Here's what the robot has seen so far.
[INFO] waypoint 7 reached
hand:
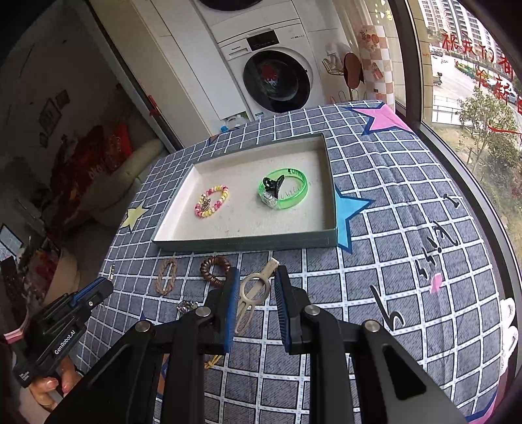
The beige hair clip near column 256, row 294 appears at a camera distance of 12.6 cm.
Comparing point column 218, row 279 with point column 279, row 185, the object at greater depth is point column 279, row 185.
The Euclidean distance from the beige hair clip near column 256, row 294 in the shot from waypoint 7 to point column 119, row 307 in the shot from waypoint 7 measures 32.9 cm.
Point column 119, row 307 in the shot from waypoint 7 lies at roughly 29.3 cm from the camera.
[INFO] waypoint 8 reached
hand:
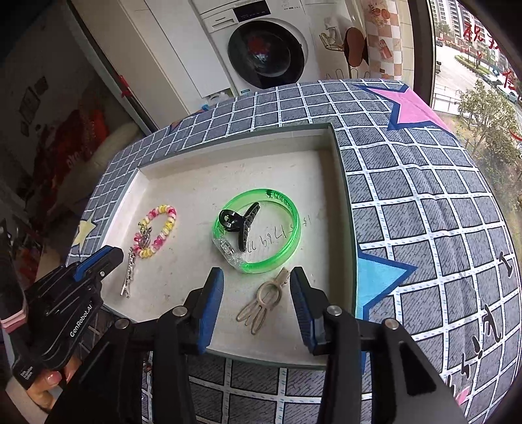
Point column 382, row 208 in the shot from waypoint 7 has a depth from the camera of 22.6 cm.
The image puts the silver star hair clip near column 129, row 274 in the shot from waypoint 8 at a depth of 19.9 cm.
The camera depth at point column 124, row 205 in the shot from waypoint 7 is 122.8 cm.
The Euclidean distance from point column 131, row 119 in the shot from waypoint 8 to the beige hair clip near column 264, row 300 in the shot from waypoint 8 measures 146.8 cm.
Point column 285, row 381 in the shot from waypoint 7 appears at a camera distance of 15.2 cm.
